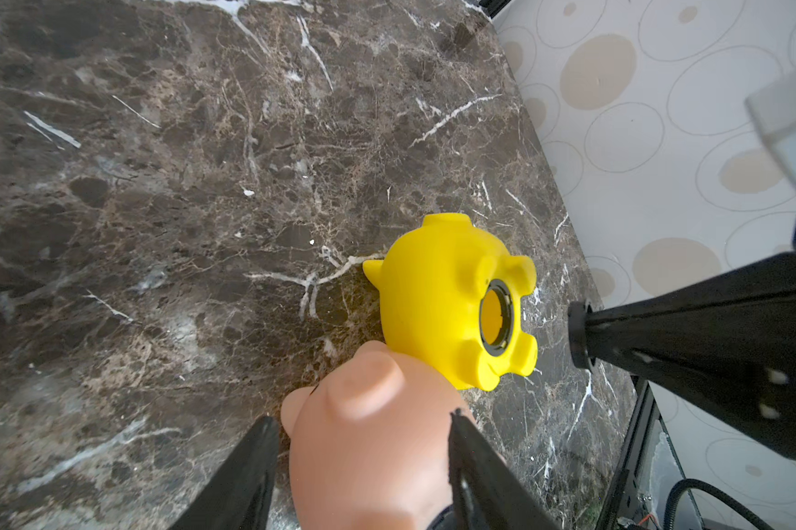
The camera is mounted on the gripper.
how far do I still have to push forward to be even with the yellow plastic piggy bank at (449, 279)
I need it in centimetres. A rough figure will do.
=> ~10cm
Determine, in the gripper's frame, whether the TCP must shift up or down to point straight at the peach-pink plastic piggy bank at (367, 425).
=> down
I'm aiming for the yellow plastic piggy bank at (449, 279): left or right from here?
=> right
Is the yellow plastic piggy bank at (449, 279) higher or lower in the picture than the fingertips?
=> higher
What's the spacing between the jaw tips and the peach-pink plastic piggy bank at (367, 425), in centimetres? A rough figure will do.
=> ~4cm
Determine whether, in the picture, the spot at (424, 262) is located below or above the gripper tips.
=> above
